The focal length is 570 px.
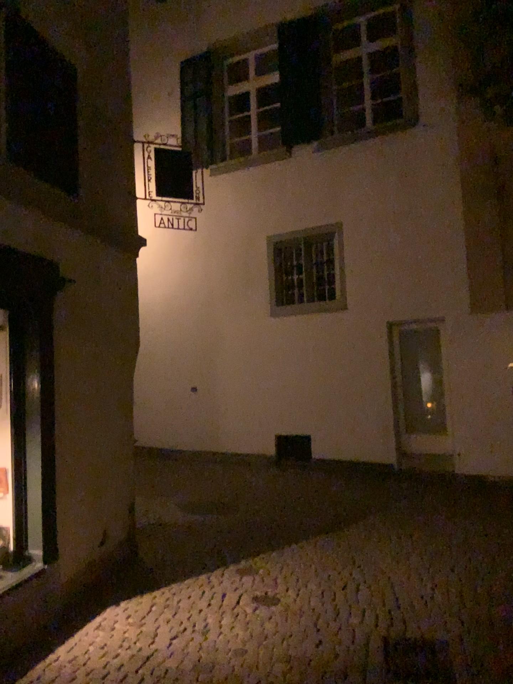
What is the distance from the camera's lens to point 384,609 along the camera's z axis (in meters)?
3.90

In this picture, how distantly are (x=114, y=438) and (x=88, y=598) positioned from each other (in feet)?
4.24

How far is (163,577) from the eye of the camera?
14.8 ft

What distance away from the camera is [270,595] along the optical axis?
13.5ft

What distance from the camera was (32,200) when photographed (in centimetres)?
383

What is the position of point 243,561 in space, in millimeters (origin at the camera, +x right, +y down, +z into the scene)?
(-103, 1907, 4773)

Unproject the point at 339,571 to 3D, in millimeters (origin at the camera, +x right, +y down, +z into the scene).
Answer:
(668, 1888, 4512)

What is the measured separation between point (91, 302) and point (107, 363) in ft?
1.85

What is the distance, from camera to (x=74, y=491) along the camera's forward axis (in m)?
4.19

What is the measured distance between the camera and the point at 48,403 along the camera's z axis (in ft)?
12.8

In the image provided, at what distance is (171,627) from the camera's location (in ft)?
12.0

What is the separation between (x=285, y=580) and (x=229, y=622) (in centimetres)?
78

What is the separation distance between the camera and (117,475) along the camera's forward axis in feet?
16.1

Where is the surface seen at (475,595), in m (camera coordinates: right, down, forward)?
(1.59, 1.88, 4.09)

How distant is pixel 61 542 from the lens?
12.9 feet

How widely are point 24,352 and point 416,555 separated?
3545 millimetres
